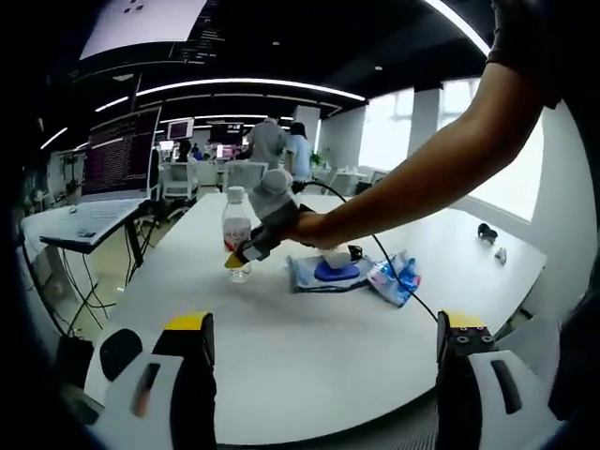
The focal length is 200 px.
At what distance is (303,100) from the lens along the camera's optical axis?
4.856 m

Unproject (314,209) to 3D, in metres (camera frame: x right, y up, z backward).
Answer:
(-0.022, 0.106, -0.952)

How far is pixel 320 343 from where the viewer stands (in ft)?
0.874

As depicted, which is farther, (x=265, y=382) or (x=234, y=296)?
(x=234, y=296)

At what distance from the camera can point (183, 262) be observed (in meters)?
0.397

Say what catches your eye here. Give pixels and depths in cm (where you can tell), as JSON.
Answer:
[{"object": "water bottle", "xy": [236, 234]}, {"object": "white table", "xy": [281, 356], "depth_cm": 23.4}]

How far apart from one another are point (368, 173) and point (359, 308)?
4.254 meters

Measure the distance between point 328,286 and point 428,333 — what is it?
22.3 cm

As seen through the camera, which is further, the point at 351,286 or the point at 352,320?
the point at 351,286

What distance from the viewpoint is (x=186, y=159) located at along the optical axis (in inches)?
83.02

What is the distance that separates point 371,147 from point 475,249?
13.389 feet

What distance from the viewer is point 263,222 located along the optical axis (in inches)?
11.91

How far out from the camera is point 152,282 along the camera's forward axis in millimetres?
301

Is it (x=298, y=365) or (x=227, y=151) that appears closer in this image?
(x=298, y=365)

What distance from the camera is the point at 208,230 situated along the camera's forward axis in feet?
1.925

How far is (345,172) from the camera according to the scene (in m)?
3.613

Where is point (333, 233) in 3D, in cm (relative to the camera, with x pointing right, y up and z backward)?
(2.0, -0.3, -27.9)

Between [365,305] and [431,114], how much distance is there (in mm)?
3422
